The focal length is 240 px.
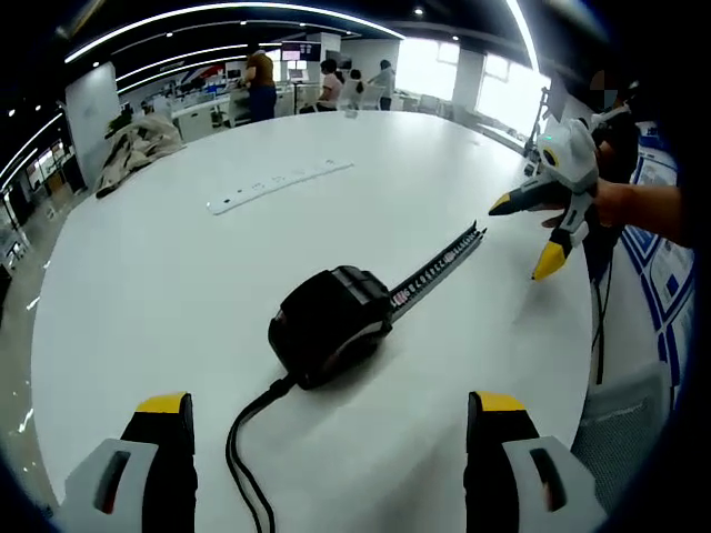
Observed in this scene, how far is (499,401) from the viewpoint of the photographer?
7.3cm

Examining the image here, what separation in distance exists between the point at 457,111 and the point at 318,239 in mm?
5142

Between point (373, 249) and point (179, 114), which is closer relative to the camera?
point (373, 249)

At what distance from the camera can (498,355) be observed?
198 millimetres

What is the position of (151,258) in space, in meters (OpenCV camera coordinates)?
(-0.262, -0.032, 0.248)

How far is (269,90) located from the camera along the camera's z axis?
205.0 centimetres

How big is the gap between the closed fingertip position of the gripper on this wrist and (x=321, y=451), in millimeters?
74

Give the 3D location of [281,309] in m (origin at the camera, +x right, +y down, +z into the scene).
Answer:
(-0.035, 0.016, 0.133)

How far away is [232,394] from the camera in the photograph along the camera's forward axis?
0.162 meters

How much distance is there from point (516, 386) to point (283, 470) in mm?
228

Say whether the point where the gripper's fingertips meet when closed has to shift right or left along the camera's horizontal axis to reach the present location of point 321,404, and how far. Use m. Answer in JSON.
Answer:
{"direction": "left", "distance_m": 0.019}

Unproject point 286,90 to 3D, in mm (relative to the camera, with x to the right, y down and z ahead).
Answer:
(-793, -2736, 2507)

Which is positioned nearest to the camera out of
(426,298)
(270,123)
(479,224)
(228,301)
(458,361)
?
(458,361)

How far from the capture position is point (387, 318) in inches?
6.25

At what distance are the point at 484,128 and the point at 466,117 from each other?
2.082 metres

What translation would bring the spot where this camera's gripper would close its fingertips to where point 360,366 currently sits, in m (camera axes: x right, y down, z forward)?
(0.012, 0.014, 0.073)

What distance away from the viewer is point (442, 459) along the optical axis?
0.136 m

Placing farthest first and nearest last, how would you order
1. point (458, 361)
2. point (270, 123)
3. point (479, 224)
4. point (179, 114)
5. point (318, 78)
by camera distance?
1. point (318, 78)
2. point (179, 114)
3. point (270, 123)
4. point (479, 224)
5. point (458, 361)

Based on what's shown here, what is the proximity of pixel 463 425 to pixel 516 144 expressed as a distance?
110.78 inches

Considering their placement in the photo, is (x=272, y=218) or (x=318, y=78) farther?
(x=318, y=78)

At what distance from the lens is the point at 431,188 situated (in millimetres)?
420

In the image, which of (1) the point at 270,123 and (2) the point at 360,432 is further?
(1) the point at 270,123

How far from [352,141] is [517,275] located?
0.536m

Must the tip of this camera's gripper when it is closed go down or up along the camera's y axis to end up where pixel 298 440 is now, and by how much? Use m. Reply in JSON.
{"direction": "down", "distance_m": 0.061}

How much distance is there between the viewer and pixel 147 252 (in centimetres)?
25.4

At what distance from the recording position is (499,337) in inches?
8.37

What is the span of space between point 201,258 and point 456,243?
1.076 feet
